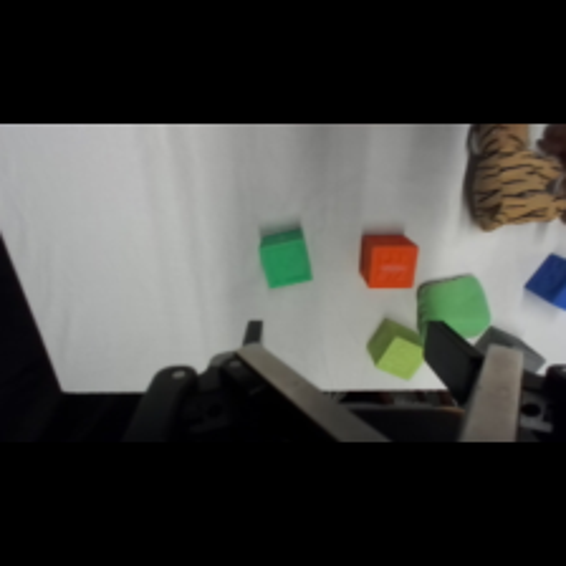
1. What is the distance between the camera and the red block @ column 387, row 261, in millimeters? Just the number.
362
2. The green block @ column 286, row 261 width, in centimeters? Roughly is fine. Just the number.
5
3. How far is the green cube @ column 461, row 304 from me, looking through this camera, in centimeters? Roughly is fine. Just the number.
40
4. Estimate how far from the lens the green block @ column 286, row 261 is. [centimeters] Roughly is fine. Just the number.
37
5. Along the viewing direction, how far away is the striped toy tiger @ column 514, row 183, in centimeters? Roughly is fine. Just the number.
32
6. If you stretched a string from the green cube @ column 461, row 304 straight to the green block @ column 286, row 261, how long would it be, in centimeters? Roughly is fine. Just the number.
24
